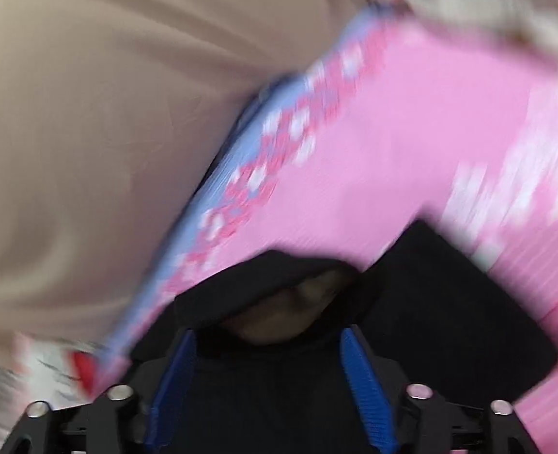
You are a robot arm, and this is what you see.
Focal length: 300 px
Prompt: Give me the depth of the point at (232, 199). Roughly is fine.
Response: 0.44 metres.

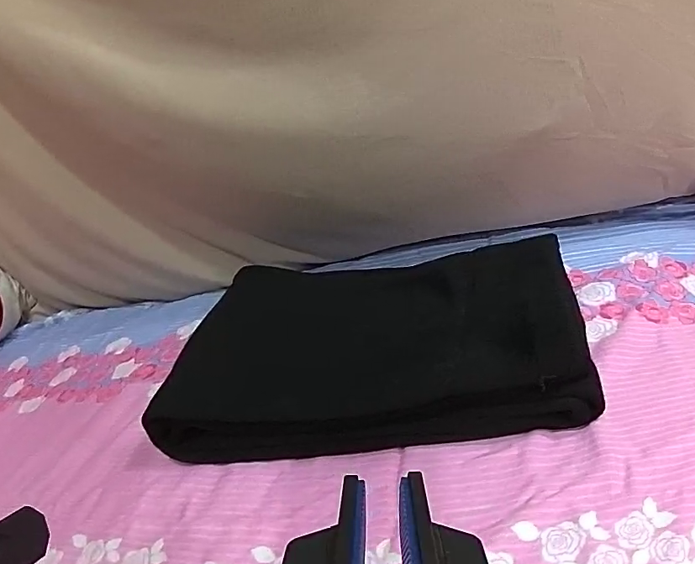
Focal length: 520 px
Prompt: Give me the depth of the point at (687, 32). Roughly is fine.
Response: 0.37 metres.

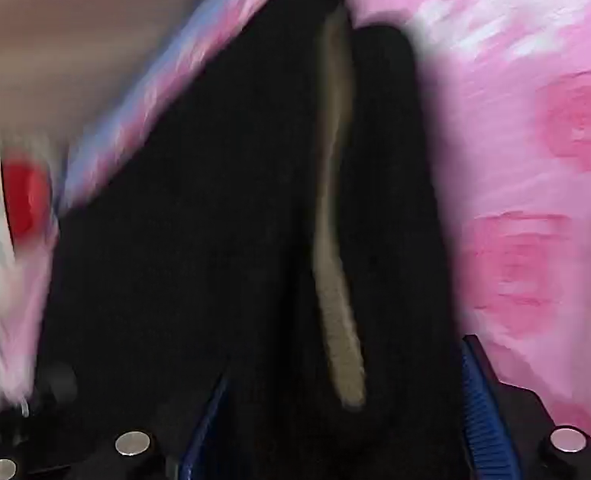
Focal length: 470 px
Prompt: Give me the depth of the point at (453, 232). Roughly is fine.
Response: 0.16 metres.

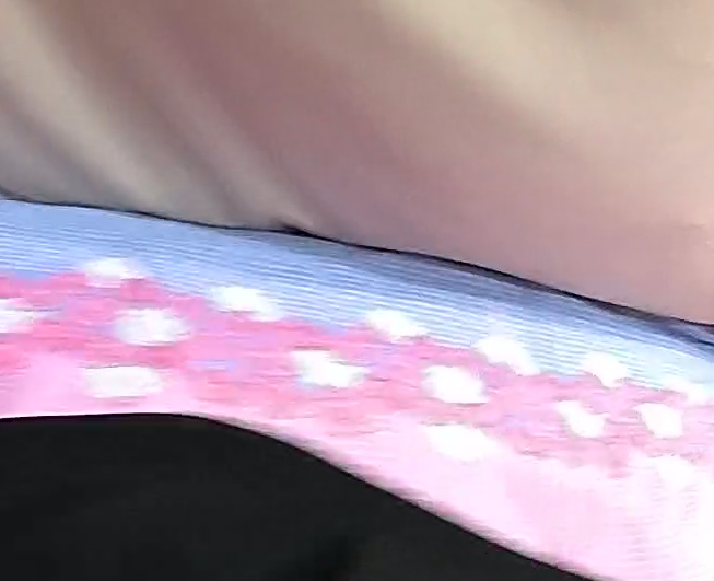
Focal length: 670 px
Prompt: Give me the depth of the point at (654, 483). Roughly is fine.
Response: 0.42 metres.

